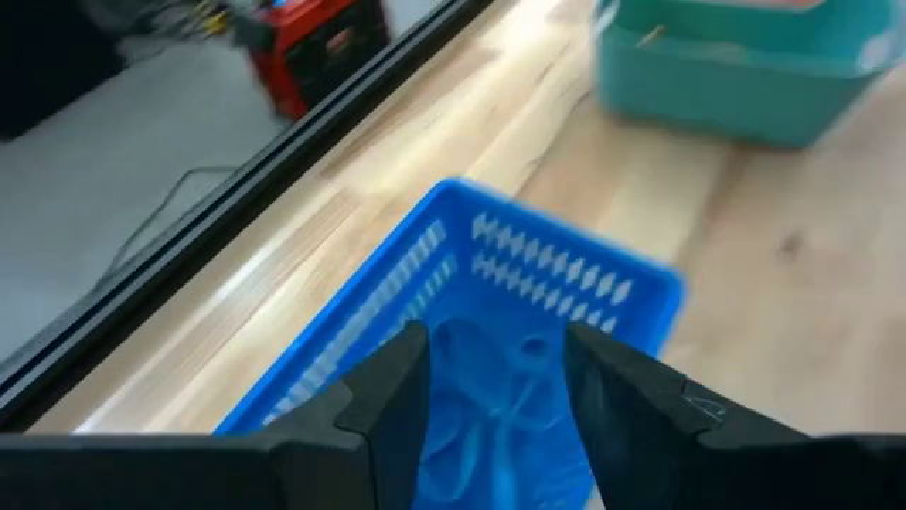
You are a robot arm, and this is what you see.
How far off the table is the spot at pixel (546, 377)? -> Measured up from the table, the spot at pixel (546, 377) is at 0.0 cm.
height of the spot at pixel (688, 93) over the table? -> Measured up from the table, the spot at pixel (688, 93) is at 3.5 cm.
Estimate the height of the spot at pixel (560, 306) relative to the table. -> Relative to the table, the height of the spot at pixel (560, 306) is 1.7 cm.
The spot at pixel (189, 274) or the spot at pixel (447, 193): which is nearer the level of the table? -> The one that's lower is the spot at pixel (189, 274).
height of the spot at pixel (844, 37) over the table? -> Measured up from the table, the spot at pixel (844, 37) is at 3.5 cm.
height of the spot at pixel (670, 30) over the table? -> Relative to the table, the height of the spot at pixel (670, 30) is 1.9 cm.
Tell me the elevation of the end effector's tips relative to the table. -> The fingertips are 10.8 cm off the table.
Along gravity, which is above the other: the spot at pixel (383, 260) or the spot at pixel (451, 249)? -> Of the spot at pixel (383, 260) and the spot at pixel (451, 249), the spot at pixel (383, 260) is higher.
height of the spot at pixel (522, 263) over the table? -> Relative to the table, the height of the spot at pixel (522, 263) is 3.0 cm.
